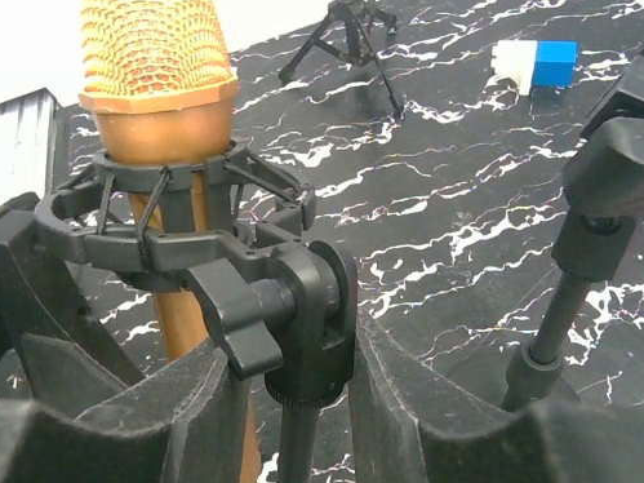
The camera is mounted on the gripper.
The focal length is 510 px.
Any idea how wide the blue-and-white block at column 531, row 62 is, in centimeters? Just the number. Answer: 4.5
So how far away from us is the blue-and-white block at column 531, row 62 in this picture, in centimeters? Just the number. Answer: 51.9
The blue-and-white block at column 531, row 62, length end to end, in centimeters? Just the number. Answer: 8.2
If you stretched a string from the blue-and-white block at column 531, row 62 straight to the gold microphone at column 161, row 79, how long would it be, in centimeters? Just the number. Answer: 48.8
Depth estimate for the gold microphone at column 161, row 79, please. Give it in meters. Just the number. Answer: 0.144
